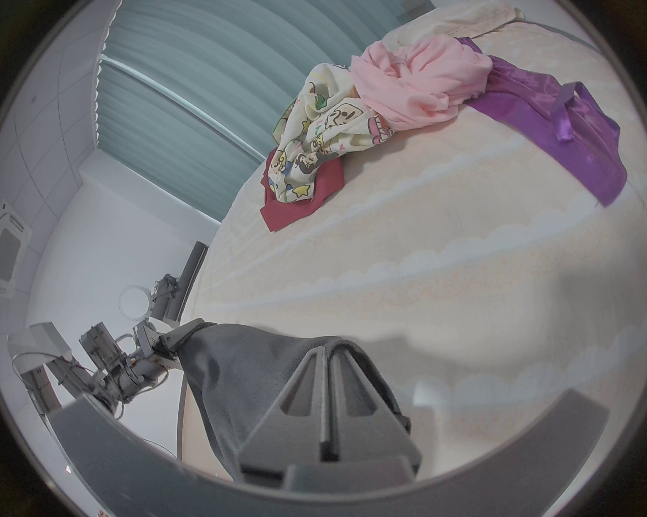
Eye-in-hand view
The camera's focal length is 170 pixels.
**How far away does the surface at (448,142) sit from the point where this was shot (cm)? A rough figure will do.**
Approx. 12 centimeters.

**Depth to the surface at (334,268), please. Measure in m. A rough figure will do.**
Approx. 0.16 meters.

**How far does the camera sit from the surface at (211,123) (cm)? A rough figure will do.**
Approx. 120 centimeters.

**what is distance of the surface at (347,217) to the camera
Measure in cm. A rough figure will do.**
Approx. 18 centimeters.

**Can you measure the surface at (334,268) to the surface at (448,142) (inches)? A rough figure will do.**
Approx. 7 inches.

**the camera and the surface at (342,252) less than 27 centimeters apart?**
Yes.

